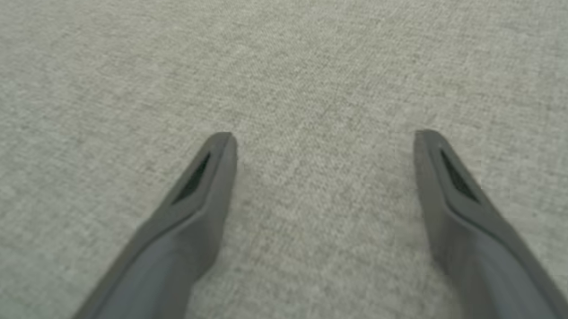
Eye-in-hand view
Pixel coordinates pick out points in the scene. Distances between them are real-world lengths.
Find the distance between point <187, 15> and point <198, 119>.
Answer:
7.4 centimetres.
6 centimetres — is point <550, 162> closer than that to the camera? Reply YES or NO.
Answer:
NO.
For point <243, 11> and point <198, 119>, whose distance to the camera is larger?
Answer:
Point <243, 11>.
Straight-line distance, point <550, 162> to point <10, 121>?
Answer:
15.3 centimetres.
